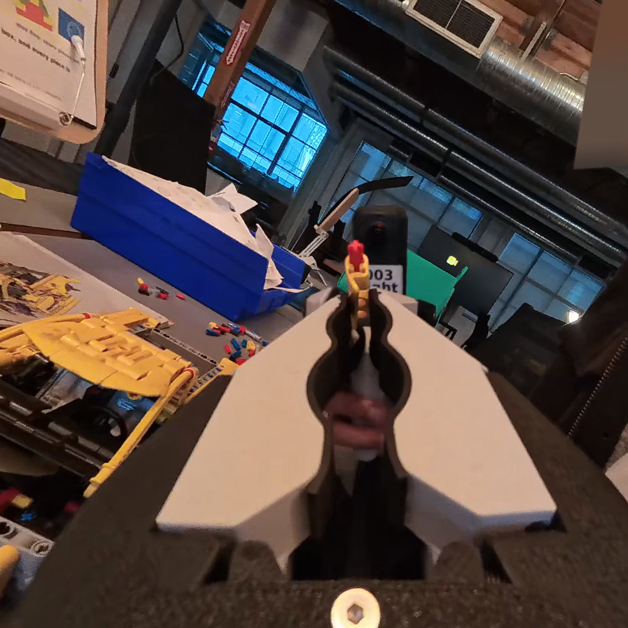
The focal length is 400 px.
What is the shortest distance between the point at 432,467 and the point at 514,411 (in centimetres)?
2.4

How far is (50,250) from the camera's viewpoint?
491 millimetres

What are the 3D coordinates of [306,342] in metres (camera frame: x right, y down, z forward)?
(-0.001, 0.008, 0.107)

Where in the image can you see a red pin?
(356,251)

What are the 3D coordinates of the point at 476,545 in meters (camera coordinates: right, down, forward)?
(0.026, 0.036, 0.058)

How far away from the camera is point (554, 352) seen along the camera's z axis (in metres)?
1.20

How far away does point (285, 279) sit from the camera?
2.470 ft

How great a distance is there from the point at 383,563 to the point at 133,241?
51.5 cm

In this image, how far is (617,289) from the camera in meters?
0.30

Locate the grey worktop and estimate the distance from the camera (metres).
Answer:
[196,317], 0.527 metres

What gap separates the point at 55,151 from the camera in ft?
14.72

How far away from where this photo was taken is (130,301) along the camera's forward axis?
0.47 metres

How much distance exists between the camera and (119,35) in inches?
185.69

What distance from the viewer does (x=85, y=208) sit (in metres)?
0.60

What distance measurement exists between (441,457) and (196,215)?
1.971 ft

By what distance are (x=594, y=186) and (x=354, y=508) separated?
19.037ft
